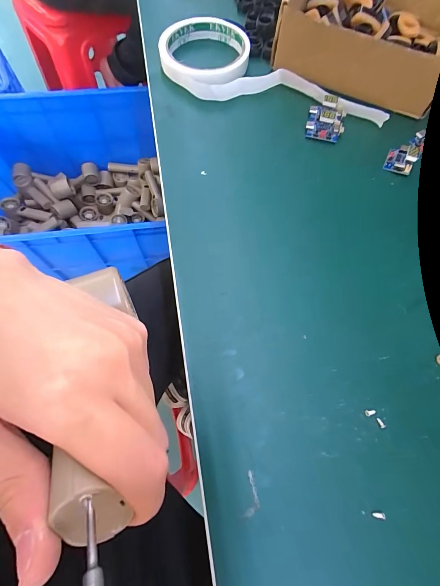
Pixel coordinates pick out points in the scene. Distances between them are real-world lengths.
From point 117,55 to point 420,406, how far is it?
44.48 inches

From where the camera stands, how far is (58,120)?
2.848 ft

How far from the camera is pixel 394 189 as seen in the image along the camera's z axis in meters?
0.258

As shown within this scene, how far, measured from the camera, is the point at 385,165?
0.264m

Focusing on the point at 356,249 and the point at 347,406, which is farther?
the point at 356,249

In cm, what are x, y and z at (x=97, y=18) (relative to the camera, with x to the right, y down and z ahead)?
(-33.0, -74.1, 79.5)

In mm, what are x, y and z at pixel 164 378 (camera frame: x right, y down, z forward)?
(-79, 122, 421)

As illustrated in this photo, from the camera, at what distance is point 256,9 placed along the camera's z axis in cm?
33.1

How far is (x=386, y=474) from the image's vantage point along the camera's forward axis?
6.93 inches

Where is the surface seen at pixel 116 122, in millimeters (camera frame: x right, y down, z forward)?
(-311, -515, 890)

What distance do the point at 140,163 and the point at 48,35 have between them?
0.381m

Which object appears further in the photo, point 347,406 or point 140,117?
point 140,117

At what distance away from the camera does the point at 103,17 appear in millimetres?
788

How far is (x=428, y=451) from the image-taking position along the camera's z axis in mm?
181

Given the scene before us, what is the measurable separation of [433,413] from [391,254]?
0.388 feet

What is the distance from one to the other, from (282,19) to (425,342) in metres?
0.305

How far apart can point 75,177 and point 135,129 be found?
0.274 metres

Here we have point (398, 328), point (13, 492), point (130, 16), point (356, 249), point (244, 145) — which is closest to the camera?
point (13, 492)

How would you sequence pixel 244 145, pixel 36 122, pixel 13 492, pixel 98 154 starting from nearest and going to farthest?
pixel 13 492 < pixel 244 145 < pixel 36 122 < pixel 98 154

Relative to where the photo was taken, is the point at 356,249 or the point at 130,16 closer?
the point at 356,249

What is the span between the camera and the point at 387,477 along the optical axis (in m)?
0.175

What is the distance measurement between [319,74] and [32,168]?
101.4 centimetres

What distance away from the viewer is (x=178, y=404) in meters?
0.677
